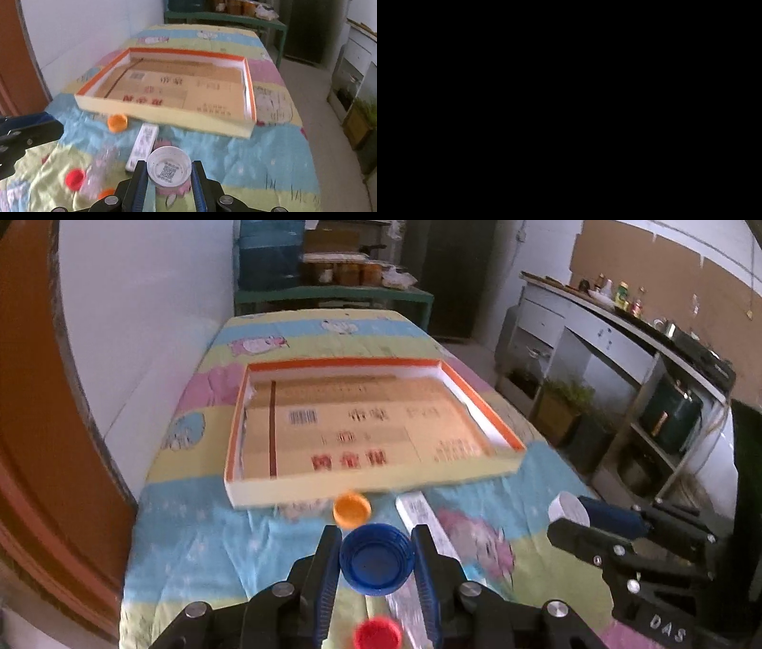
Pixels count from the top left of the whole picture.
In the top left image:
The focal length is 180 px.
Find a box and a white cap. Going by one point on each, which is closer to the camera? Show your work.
Box: at (250, 95), depth ~ 27.5 cm
White cap: at (169, 171), depth ~ 12.1 cm
Depths: 12.1 < 27.5
Answer: white cap
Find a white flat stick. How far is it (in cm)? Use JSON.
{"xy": [142, 146], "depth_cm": 22.7}
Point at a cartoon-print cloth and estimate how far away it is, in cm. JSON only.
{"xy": [261, 152], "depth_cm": 21.8}
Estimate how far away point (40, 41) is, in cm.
27.1
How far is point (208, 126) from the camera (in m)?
0.24
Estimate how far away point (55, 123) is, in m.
0.14
